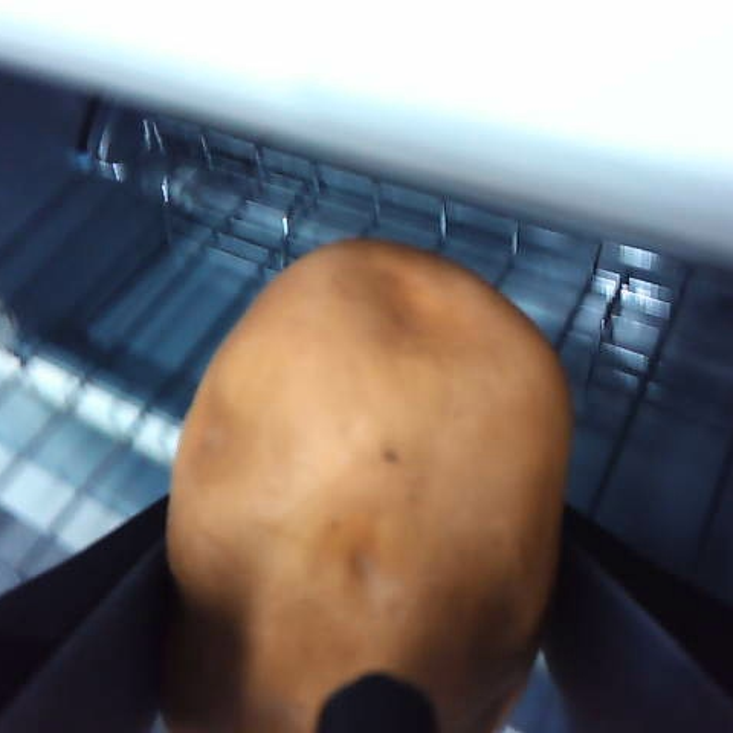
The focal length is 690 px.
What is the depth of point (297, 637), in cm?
8.4
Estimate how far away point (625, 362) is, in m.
0.26
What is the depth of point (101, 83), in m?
0.11
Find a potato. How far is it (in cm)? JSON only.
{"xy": [371, 504], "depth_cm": 8.3}
